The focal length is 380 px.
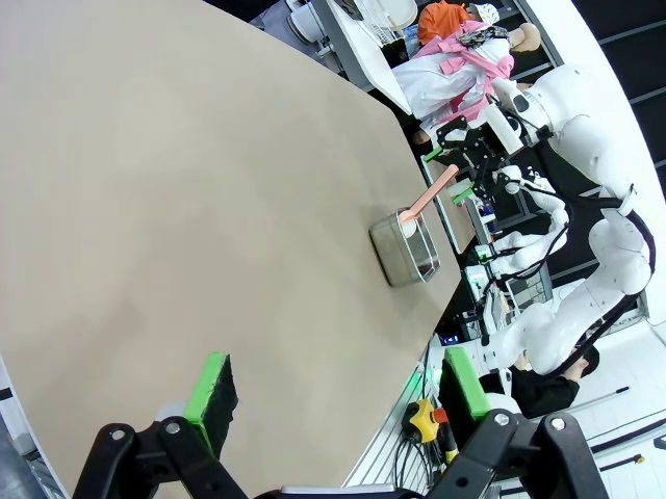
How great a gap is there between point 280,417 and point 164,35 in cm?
39.2

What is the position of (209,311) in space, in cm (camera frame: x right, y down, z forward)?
(-9.3, 4.2, 27.4)

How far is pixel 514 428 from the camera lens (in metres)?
0.092

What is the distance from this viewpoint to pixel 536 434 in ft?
0.305

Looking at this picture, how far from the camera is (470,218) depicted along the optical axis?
284.9 centimetres

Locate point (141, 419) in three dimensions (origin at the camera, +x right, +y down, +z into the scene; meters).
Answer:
(-0.115, 0.099, 0.193)

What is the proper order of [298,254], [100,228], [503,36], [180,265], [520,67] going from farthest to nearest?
[520,67] > [503,36] > [298,254] > [180,265] > [100,228]

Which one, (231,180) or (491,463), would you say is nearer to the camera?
(491,463)

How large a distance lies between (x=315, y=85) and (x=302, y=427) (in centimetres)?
57.3

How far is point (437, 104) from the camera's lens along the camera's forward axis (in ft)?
6.354

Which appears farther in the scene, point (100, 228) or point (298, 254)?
point (298, 254)

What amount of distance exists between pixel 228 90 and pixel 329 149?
22.4cm

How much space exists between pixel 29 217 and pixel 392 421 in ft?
2.523

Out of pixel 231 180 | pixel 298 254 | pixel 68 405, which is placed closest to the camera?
pixel 68 405

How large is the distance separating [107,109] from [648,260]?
83.5 centimetres

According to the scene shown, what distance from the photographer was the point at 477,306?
79.18 inches

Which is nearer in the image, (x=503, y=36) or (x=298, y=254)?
(x=298, y=254)

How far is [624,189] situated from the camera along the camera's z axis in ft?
1.660

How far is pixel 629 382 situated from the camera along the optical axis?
2.757m

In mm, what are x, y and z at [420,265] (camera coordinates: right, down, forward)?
(173, 20, 718)

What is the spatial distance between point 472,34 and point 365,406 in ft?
6.539

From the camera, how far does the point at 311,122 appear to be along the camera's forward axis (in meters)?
0.564

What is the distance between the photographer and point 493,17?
2.202 meters
